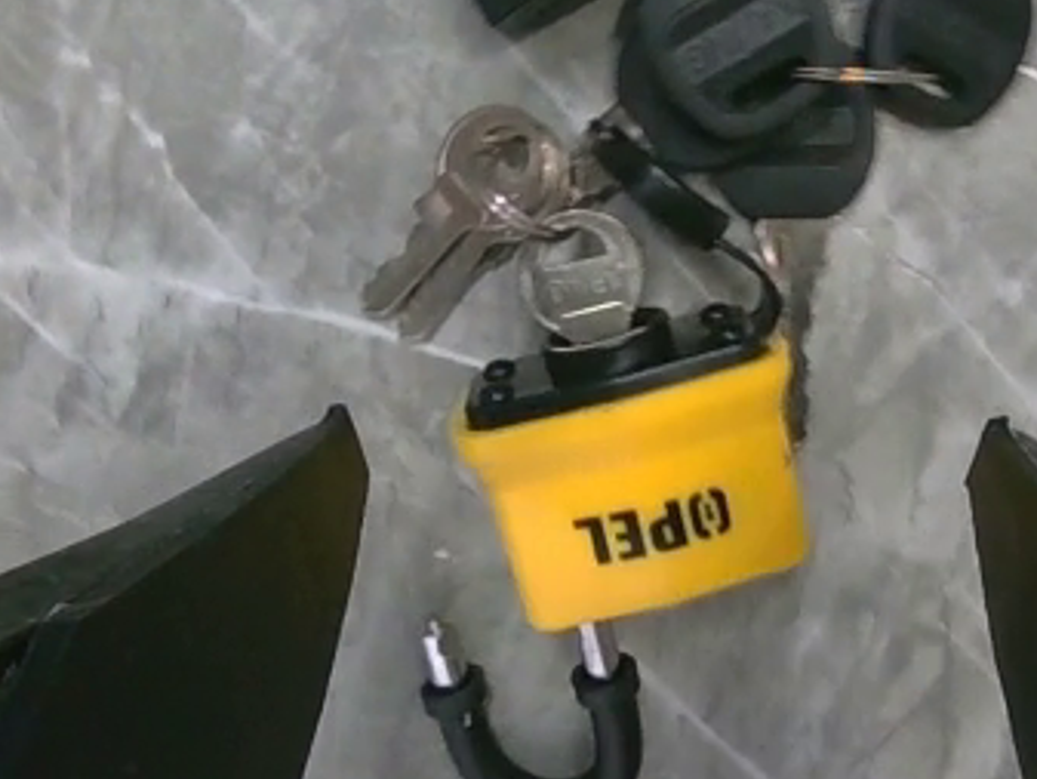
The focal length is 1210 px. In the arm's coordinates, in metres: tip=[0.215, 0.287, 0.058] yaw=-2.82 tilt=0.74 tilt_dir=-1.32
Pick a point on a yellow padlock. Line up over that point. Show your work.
Yellow padlock: pixel (635, 466)
Spot straight below the gripper: (657, 428)
Error right in the picture: about -0.003 m
Error up in the picture: about -0.006 m
Picture right, in the arm's axes = (cos(yaw), sin(yaw)) = (cos(-2.82), sin(-2.82)) = (-0.949, -0.316)
Picture up, in the arm's axes = (-sin(yaw), cos(yaw)) = (0.316, -0.949)
Move = error right * picture right + error up * picture up = -0.003 * (-0.949, -0.316) + (-0.006) * (0.316, -0.949) = (0.001, 0.007) m
New position = tip + move = (0.215, 0.287) + (0.001, 0.007) = (0.216, 0.294) m
Length of the move = sqrt(0.001^2 + 0.007^2) = 0.007 m
Lined up to begin with (within 0.02 m)? 0.007 < 0.02, so yes
